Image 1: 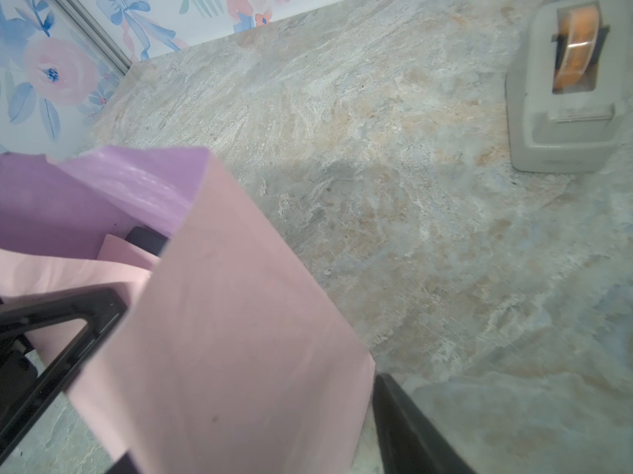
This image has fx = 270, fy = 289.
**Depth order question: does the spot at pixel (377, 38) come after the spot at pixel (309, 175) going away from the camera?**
Yep

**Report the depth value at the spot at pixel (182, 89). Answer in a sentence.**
As far as I can tell, the spot at pixel (182, 89) is 47.6 cm from the camera.

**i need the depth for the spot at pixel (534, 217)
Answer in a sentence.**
The distance between the lens and the spot at pixel (534, 217) is 21.1 cm.

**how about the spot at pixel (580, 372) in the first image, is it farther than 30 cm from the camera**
Nope

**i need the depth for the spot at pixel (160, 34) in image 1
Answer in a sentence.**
The camera sees the spot at pixel (160, 34) in image 1 at a depth of 57.1 cm.

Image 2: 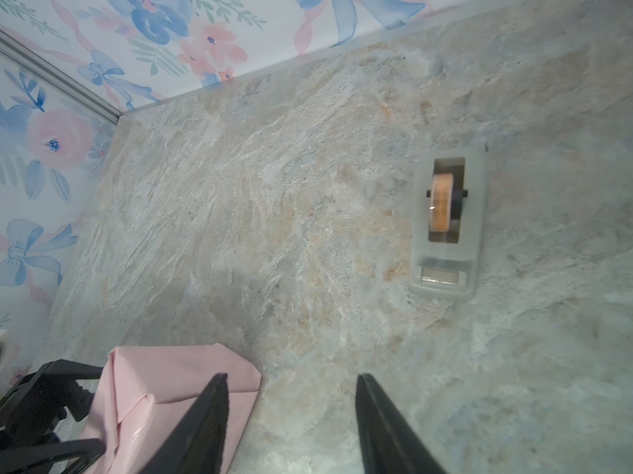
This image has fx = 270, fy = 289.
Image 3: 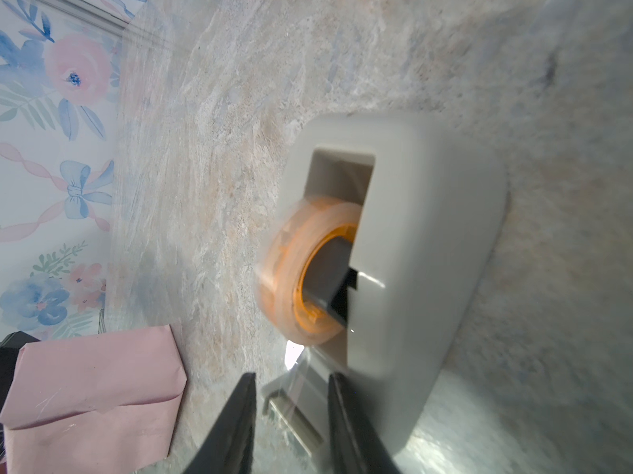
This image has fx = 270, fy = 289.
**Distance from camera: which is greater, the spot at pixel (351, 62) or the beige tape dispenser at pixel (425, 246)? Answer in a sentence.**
Comparing the beige tape dispenser at pixel (425, 246) and the spot at pixel (351, 62), the more distant object is the spot at pixel (351, 62).

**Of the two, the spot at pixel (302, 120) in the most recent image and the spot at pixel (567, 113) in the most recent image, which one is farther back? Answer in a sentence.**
Seen from the camera, of the spot at pixel (302, 120) in the most recent image and the spot at pixel (567, 113) in the most recent image the further one is the spot at pixel (302, 120) in the most recent image.

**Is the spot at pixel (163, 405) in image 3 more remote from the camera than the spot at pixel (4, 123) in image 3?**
Nope

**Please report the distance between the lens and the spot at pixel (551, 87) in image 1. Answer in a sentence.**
The z-distance from the camera to the spot at pixel (551, 87) in image 1 is 20.9 cm.

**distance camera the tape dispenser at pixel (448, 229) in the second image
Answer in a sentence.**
From the lens, the tape dispenser at pixel (448, 229) in the second image is about 23.0 cm away.

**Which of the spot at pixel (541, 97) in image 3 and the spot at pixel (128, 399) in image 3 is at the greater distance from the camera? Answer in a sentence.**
Comparing the spot at pixel (128, 399) in image 3 and the spot at pixel (541, 97) in image 3, the more distant object is the spot at pixel (128, 399) in image 3.

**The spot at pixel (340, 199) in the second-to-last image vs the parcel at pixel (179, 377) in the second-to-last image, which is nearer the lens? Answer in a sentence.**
Of the spot at pixel (340, 199) in the second-to-last image and the parcel at pixel (179, 377) in the second-to-last image, the shallower in depth is the parcel at pixel (179, 377) in the second-to-last image.

